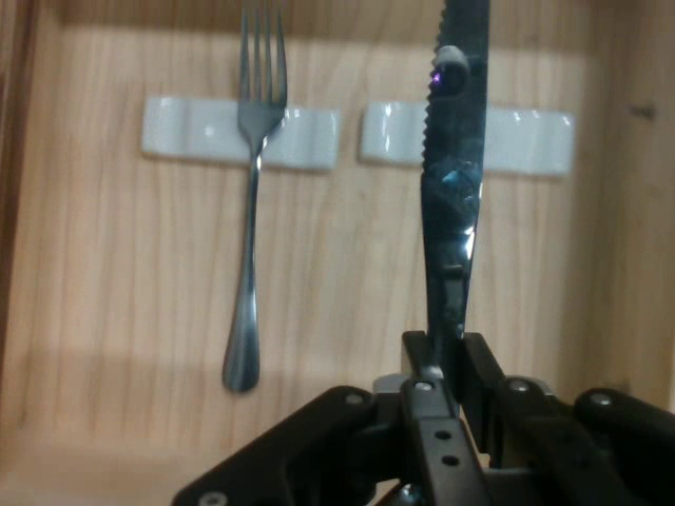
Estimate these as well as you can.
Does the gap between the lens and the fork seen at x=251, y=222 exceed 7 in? yes
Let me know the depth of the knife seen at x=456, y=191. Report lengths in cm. ~17 cm
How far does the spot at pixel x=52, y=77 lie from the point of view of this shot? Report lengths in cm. ~38 cm
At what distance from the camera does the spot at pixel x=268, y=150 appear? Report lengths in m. ~0.37 m
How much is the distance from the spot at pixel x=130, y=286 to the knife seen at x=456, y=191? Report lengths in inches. ~10 in
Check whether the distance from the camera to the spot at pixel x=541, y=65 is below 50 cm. yes
